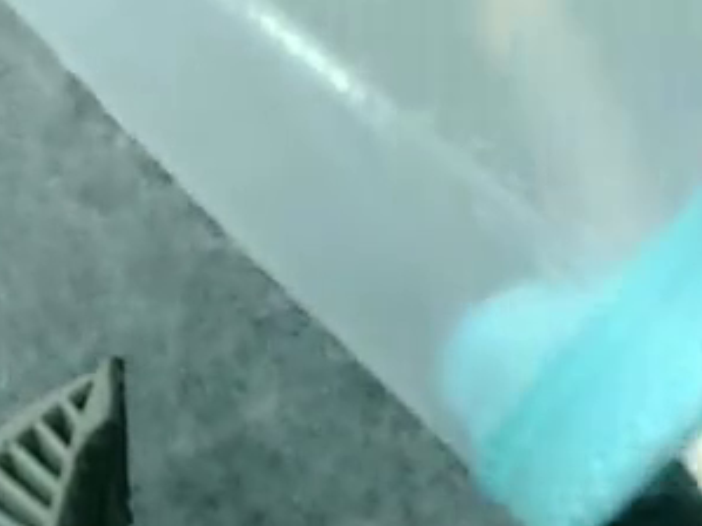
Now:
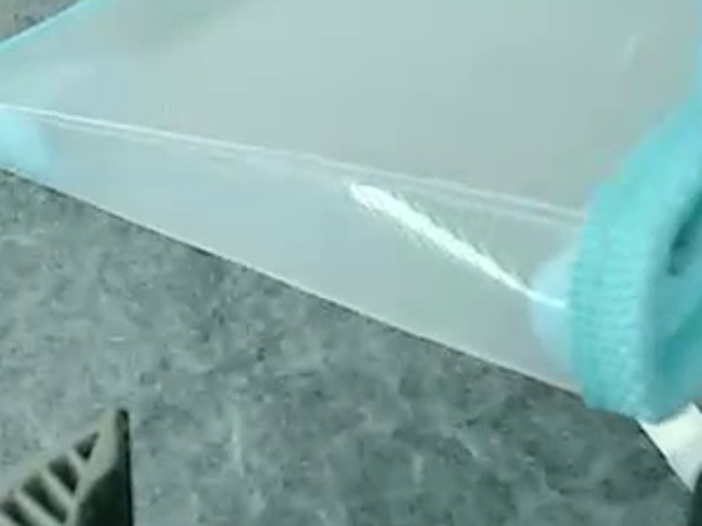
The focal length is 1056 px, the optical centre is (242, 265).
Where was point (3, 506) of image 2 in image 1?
on the gripper
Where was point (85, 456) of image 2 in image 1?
on the gripper
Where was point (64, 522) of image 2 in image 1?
on the gripper
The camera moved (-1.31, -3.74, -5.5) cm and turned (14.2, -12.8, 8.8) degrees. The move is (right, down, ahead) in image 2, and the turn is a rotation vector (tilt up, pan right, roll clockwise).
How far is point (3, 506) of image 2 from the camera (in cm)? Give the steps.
Same point in image 1: it moves with the camera, so can't triangulate
Depth by eye ≈ 10.5 cm
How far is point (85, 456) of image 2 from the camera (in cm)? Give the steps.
Same point in image 1: it moves with the camera, so can't triangulate
Depth by eye ≈ 11.5 cm
